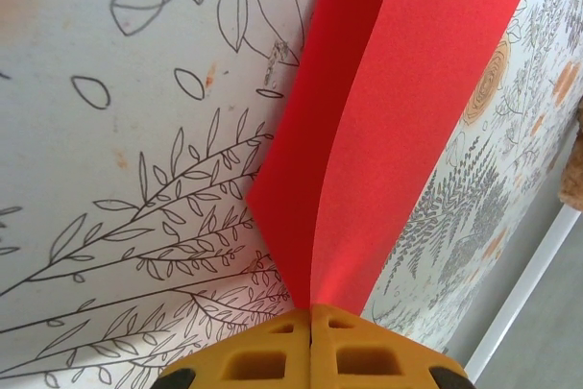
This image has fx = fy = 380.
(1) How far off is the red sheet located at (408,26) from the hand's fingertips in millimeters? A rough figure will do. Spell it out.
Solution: Eighty millimetres.
